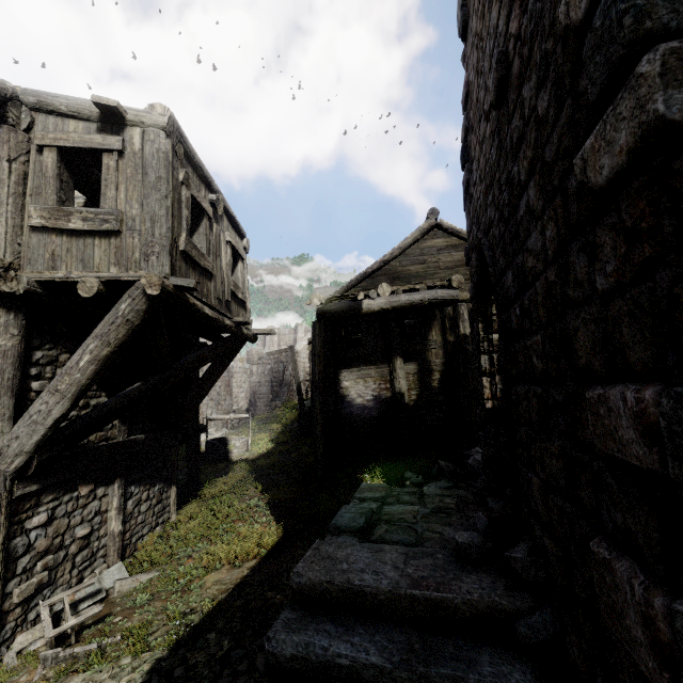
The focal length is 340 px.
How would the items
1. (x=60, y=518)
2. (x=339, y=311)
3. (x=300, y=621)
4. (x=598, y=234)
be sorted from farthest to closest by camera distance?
(x=339, y=311)
(x=60, y=518)
(x=300, y=621)
(x=598, y=234)

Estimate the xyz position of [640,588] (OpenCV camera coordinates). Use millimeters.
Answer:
(1263, 1043, 1441)

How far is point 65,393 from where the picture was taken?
473cm

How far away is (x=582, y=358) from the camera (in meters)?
2.01

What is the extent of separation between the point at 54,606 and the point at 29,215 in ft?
19.9

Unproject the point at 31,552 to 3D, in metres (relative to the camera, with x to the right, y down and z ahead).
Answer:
(-4.57, 3.11, 5.04)

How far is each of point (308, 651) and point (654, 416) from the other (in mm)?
3125

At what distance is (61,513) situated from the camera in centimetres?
561

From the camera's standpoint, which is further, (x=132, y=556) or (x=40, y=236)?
(x=132, y=556)

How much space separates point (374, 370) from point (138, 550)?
835cm

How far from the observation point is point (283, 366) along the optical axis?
34.3 meters

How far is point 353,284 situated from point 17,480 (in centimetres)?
1066

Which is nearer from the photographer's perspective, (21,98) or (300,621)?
(300,621)

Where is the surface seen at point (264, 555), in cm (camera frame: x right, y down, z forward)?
(-145, 402, 642)

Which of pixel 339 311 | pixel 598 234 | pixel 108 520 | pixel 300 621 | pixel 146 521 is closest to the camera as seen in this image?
pixel 598 234

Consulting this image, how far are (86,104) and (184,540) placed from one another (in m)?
8.34

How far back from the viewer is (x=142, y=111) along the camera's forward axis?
540cm

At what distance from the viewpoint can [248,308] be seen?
964 cm

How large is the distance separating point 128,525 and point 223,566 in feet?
8.33

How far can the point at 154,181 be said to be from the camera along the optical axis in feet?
17.0

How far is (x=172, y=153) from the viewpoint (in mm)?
5621

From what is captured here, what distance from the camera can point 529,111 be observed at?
271cm
